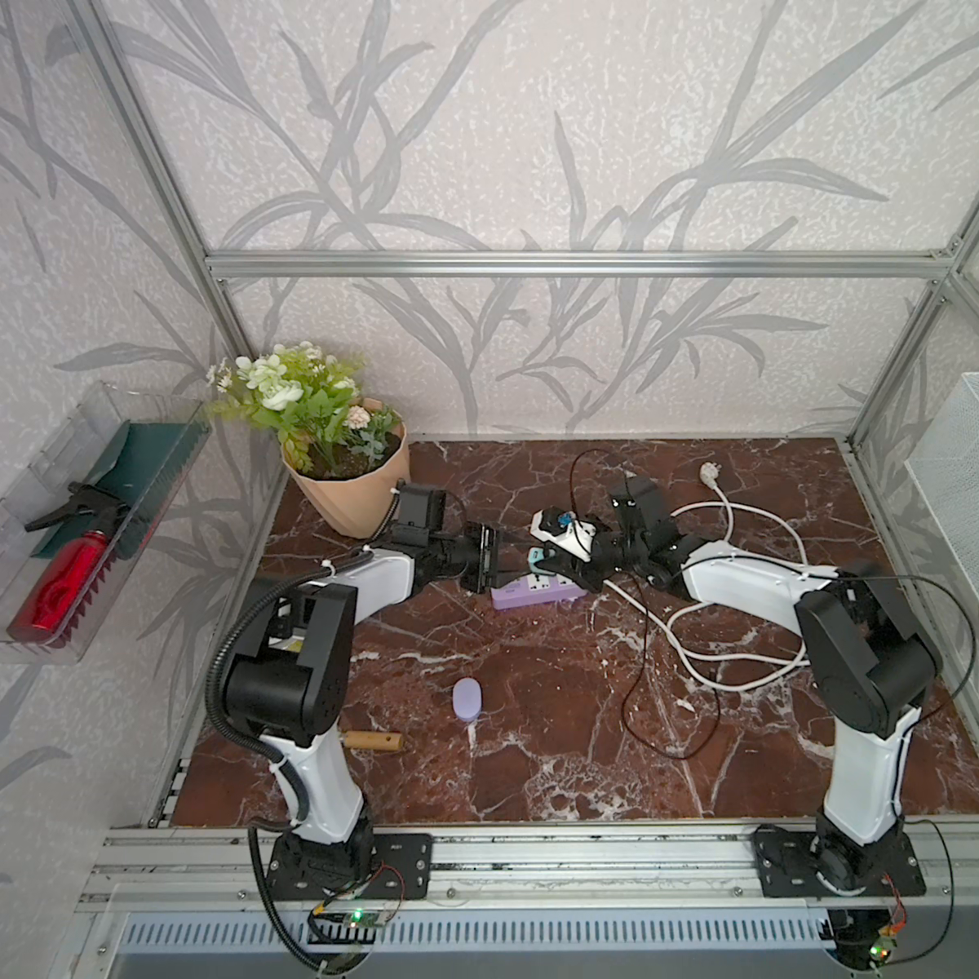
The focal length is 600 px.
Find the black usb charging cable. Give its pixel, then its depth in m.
(703, 752), 0.843 m
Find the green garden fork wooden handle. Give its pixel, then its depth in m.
(369, 740), 0.832 m
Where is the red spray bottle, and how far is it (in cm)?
(68, 573), 61.2 cm
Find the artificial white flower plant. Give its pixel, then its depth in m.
(307, 396), 0.887 m
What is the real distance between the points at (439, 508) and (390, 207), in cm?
47.4
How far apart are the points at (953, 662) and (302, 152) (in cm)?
126.2
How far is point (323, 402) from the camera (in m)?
0.892
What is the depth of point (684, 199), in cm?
90.7
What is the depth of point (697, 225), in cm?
93.8
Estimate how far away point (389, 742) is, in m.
0.830
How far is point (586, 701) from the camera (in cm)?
89.1
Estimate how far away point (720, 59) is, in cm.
77.3
